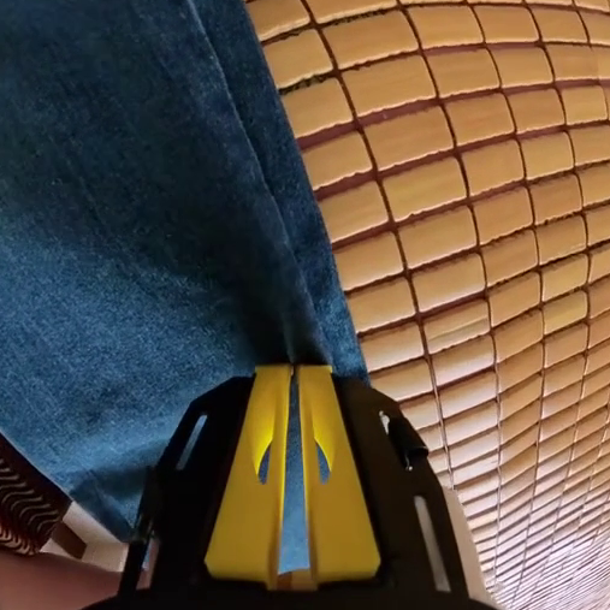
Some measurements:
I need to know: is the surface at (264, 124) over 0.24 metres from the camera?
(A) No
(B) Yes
A
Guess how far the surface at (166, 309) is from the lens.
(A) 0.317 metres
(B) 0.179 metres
B
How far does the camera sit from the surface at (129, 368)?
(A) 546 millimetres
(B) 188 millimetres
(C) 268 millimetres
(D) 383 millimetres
B
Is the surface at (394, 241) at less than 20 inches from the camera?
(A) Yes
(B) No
A
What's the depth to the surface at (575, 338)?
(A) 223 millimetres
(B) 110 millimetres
A
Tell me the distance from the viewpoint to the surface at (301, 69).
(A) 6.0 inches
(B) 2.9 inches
A
